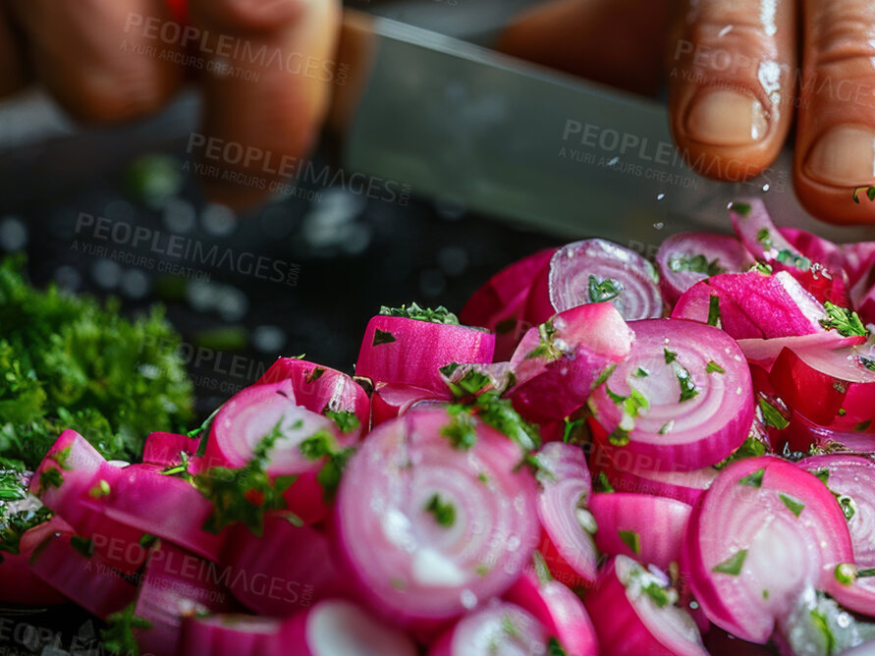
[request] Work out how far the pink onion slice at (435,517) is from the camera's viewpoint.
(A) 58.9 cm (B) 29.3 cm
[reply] (B) 29.3 cm
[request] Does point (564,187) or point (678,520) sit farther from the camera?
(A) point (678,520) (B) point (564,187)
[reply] (B) point (564,187)
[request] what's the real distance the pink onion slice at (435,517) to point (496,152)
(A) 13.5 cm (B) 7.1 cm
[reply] (A) 13.5 cm
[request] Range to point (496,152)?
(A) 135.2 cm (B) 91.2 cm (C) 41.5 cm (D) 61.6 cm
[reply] (C) 41.5 cm
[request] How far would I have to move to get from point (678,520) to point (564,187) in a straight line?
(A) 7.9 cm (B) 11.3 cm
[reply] (B) 11.3 cm
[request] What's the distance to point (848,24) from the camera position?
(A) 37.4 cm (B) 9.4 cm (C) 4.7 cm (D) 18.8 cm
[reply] (A) 37.4 cm
